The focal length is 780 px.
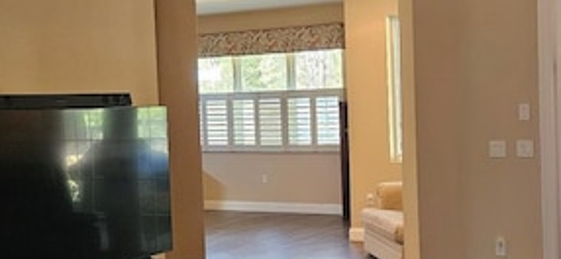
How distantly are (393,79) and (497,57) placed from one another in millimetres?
3107

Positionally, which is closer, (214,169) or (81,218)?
(81,218)

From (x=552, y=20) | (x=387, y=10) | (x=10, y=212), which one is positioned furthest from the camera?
(x=387, y=10)

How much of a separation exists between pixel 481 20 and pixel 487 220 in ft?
4.32

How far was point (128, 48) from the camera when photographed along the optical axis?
4467 millimetres

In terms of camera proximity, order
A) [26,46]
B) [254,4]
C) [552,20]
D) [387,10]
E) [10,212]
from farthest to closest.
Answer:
[254,4] > [387,10] > [552,20] > [26,46] > [10,212]

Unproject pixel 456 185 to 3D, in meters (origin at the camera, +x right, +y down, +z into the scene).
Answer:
(1.17, 0.37, 5.10)

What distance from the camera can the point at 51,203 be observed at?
350 centimetres

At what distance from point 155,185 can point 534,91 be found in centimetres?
242

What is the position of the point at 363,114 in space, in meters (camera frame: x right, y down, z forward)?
(0.88, -0.16, 8.16)

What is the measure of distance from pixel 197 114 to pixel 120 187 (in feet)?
3.49

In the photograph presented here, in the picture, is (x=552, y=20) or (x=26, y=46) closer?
(x=26, y=46)

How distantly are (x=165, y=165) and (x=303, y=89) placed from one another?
5972mm

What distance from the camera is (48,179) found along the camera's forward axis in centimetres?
348

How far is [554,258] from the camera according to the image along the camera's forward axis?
4788 millimetres

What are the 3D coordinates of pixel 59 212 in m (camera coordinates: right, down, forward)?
(-0.95, 0.36, 3.54)

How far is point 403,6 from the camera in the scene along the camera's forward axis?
5176 millimetres

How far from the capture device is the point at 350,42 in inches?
320

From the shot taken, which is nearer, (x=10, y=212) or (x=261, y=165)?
(x=10, y=212)

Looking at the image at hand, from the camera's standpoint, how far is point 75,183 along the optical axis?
11.8 feet

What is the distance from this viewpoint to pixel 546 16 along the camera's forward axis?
4.72 metres

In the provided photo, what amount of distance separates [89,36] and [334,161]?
573 centimetres

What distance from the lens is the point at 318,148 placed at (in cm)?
978
